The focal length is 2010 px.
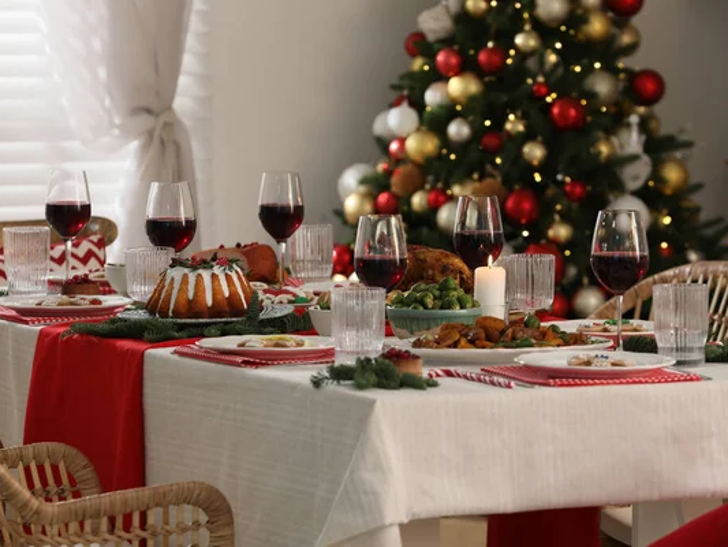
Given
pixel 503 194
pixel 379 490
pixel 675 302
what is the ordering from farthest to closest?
1. pixel 503 194
2. pixel 675 302
3. pixel 379 490

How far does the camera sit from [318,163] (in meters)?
7.88

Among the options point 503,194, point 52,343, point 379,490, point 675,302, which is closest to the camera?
point 379,490

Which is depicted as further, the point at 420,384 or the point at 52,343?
the point at 52,343

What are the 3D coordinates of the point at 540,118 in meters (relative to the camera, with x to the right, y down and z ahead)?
(0.61, -0.54, 6.99)

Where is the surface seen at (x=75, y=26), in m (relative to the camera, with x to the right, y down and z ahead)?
(-1.01, -0.86, 7.01)

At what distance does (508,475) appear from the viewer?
7.83 feet

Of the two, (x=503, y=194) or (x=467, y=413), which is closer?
(x=467, y=413)

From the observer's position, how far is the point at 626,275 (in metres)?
2.79

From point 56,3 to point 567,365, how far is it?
15.7 feet

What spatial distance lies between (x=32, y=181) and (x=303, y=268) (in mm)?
3324

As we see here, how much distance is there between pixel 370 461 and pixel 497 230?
3.90 ft

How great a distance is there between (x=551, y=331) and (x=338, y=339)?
1.30ft

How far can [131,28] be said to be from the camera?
7.03 m

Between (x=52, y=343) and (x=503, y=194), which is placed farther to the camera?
(x=503, y=194)

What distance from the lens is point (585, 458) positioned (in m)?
2.42

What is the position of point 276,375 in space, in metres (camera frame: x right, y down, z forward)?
(-0.11, 0.13, 2.58)

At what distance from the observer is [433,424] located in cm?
233

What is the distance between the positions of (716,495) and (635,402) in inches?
6.5

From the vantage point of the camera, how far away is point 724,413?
2.47 meters

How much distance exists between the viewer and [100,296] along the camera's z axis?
405 cm

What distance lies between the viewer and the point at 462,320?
3.07m

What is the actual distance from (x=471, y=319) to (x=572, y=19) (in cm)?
423
